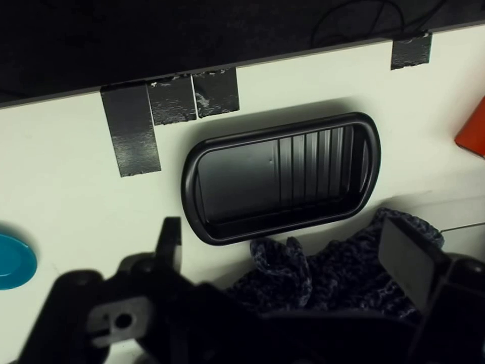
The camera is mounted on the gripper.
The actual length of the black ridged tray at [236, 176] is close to 259 mm.
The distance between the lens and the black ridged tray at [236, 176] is 476 mm.
